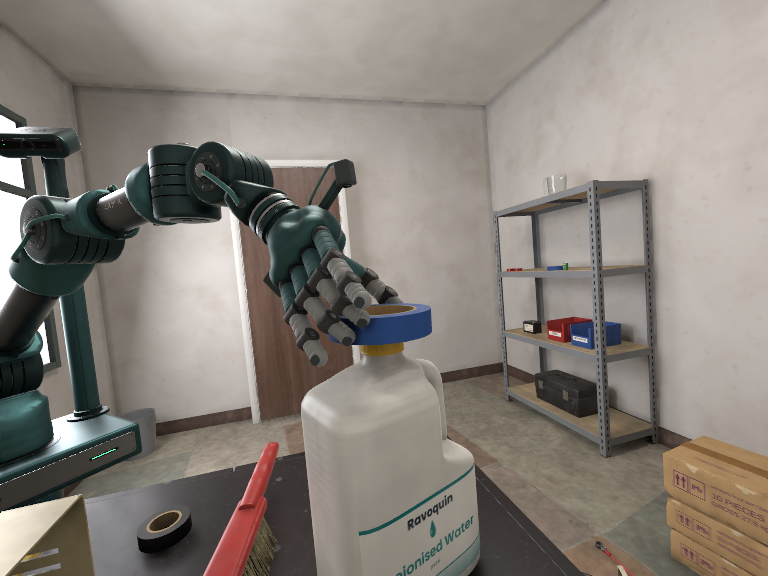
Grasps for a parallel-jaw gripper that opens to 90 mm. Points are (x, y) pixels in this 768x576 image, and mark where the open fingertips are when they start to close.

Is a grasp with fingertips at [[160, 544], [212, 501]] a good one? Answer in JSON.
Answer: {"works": false, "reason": "finger_hits_object"}

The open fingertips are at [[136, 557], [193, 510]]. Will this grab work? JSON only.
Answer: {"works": true}

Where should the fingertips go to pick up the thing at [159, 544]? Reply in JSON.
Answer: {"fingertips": [[128, 548], [200, 516]]}

